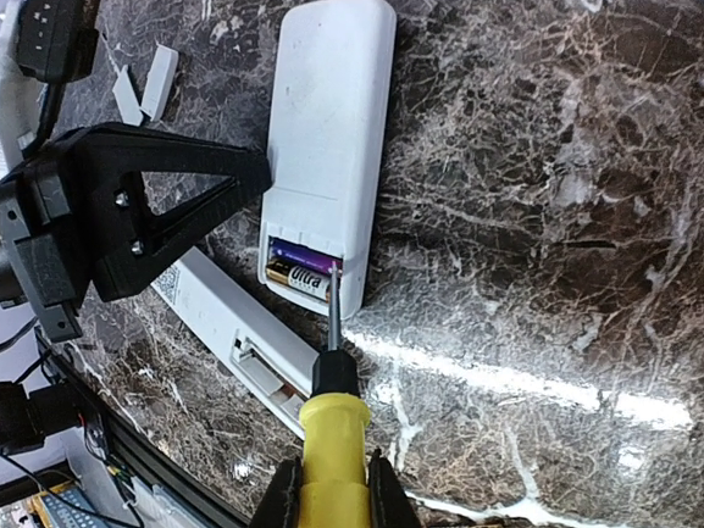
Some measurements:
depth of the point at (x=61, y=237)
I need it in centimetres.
11.8 cm

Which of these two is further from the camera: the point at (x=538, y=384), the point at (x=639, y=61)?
the point at (x=538, y=384)

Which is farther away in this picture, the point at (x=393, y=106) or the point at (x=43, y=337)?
the point at (x=43, y=337)

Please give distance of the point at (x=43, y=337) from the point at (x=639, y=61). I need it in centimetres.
75.6 cm

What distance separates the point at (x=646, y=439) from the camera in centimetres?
11.9 cm

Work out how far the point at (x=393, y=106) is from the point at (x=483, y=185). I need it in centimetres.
4.8 cm

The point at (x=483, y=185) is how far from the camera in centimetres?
14.4 cm

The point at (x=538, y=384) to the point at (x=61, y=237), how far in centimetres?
17.9 cm

